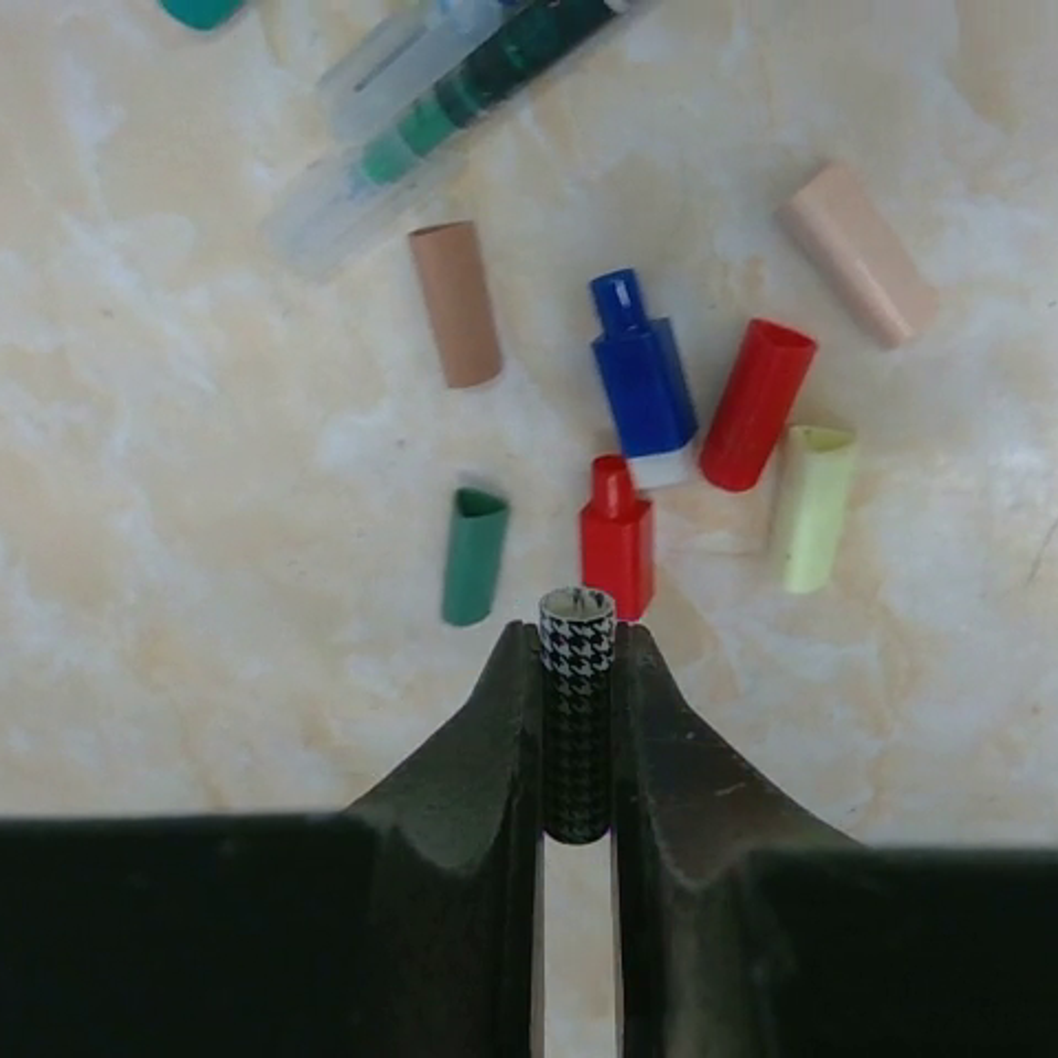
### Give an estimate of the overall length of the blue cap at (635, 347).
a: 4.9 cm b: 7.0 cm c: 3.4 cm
c: 3.4 cm

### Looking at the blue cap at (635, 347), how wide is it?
1.5 cm

